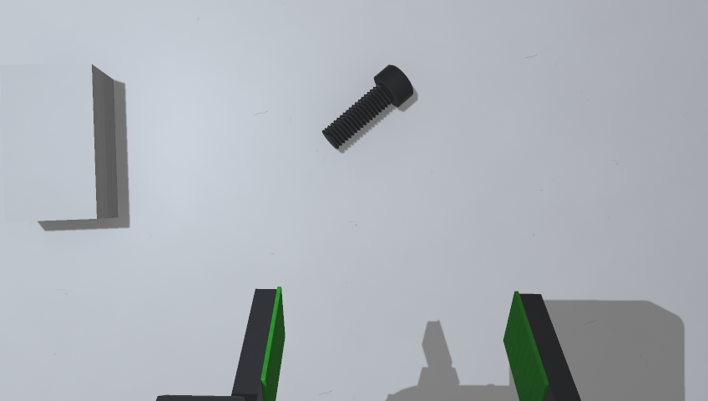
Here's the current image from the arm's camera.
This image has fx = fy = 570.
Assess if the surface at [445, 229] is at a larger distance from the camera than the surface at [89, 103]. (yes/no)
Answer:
yes
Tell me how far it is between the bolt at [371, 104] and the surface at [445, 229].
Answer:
9.6 centimeters
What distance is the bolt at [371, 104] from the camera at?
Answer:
35.5 centimeters
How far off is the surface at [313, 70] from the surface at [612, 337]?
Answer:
27.2 centimeters
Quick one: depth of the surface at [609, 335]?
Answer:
38.9 centimeters
